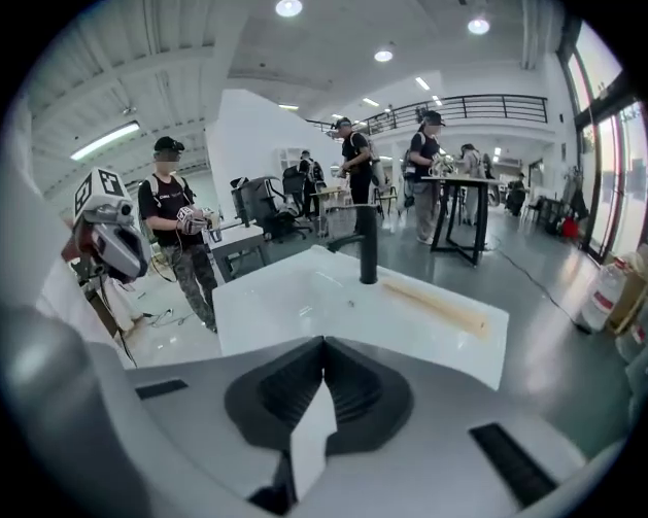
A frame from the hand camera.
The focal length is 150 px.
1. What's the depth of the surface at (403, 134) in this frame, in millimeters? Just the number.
4048
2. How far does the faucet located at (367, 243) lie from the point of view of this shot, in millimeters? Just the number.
317
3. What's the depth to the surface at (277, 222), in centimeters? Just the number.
248.0
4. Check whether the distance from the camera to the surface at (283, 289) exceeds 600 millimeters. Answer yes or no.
No.
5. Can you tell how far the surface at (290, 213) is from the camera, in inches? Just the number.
85.3
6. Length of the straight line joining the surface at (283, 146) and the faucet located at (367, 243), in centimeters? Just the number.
413.7
